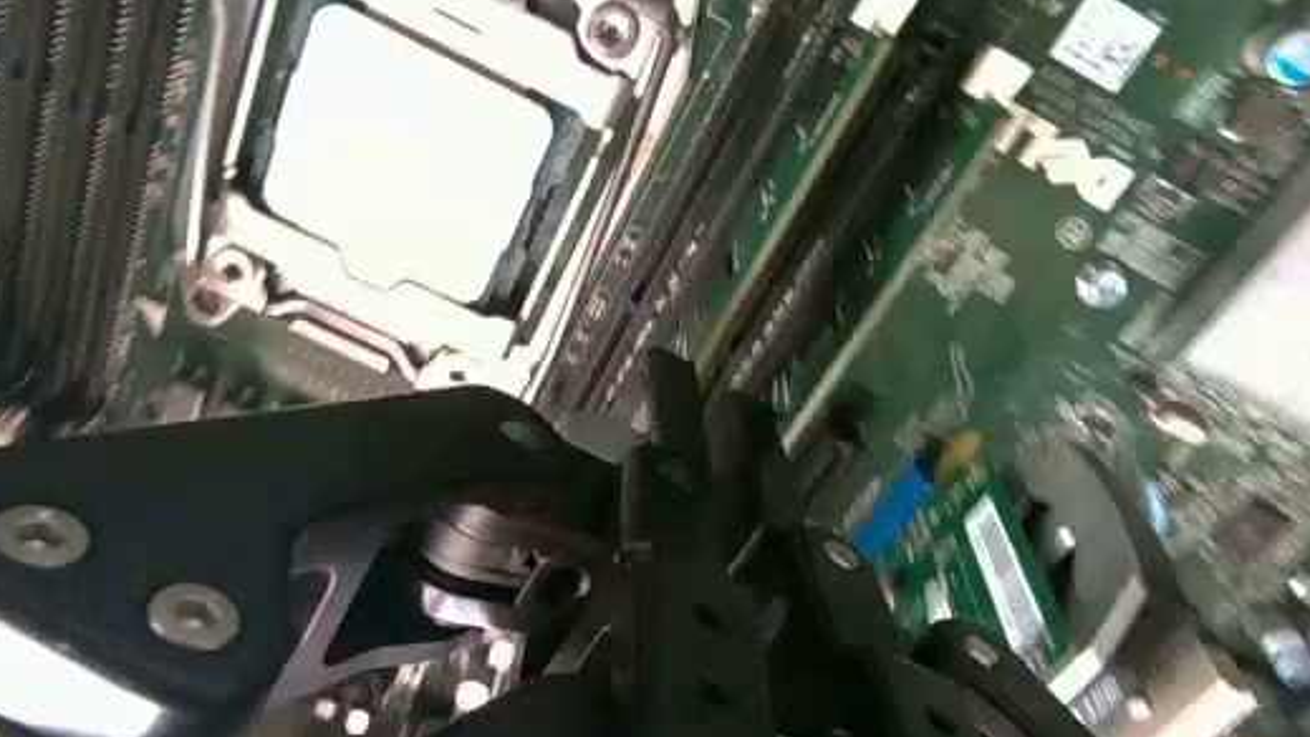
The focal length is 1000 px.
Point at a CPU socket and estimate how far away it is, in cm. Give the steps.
Pixel: (442, 97)
Edges: (207, 86), (639, 181)
Apparent size = sqrt((639 - 207)^2 + (181 - 86)^2) = 442 px
True size ≈ 7.7 cm
Distance from the camera = focal length * true size / apparent size = 1000 * 7.7 / 442 = 17.4 cm
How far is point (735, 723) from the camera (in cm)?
8.3
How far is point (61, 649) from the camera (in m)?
0.067
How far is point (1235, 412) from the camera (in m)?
0.192
